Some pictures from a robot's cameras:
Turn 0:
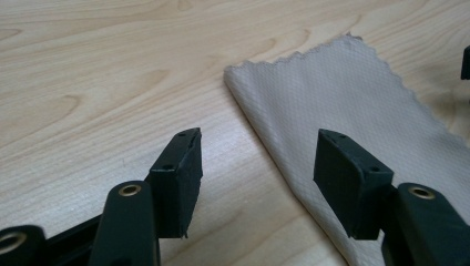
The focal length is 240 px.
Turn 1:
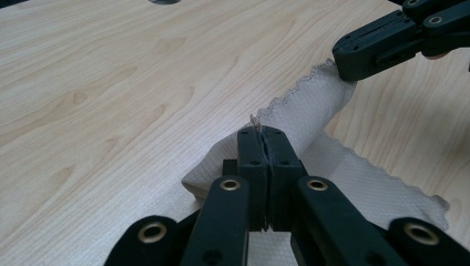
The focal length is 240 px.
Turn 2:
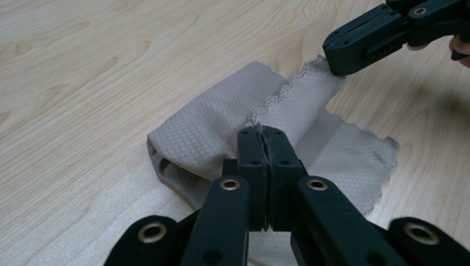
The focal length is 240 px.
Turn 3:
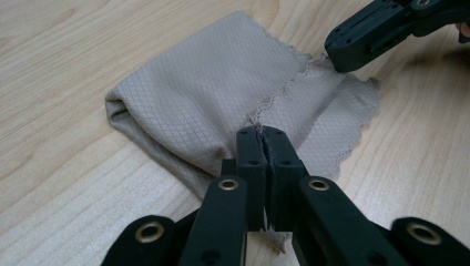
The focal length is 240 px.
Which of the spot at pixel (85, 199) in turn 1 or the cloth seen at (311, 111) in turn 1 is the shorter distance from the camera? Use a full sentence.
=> Weighing the spot at pixel (85, 199) in turn 1 against the cloth seen at (311, 111) in turn 1 for camera distance, the nearer is the cloth seen at (311, 111) in turn 1.
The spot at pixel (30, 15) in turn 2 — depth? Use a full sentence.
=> Measured from the camera, the spot at pixel (30, 15) in turn 2 is 0.221 meters away.
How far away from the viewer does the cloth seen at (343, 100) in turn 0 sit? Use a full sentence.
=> The camera sees the cloth seen at (343, 100) in turn 0 at a depth of 0.160 meters.
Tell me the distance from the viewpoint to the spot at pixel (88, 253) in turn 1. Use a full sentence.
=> The distance from the camera to the spot at pixel (88, 253) in turn 1 comes out to 0.143 meters.
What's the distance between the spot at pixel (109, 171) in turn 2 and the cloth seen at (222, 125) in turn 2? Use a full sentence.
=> The distance from the spot at pixel (109, 171) in turn 2 to the cloth seen at (222, 125) in turn 2 is 0.082 meters.
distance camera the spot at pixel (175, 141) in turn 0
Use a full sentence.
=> The depth of the spot at pixel (175, 141) in turn 0 is 0.085 meters.
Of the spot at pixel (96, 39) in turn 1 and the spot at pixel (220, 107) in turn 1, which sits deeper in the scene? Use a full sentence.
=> Between the spot at pixel (220, 107) in turn 1 and the spot at pixel (96, 39) in turn 1, the one that lies farther from the camera is the spot at pixel (96, 39) in turn 1.
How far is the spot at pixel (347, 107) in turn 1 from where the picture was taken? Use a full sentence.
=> The estimated depth of the spot at pixel (347, 107) in turn 1 from the camera is 0.231 meters.
